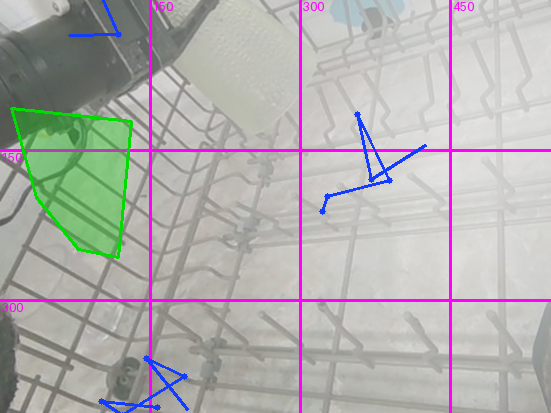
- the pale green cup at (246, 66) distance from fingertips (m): 0.276
